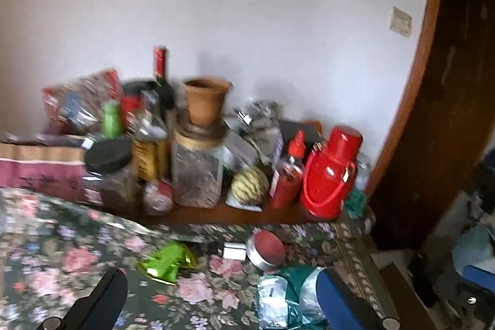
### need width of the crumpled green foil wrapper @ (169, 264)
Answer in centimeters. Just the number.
8.0

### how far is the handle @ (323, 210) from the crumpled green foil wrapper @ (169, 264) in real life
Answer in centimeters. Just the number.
31.2

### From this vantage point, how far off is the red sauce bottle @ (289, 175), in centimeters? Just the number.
49.2

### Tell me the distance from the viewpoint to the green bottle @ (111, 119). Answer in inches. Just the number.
20.9

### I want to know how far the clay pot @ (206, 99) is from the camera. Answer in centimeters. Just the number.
38.6

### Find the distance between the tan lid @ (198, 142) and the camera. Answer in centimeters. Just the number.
42.5

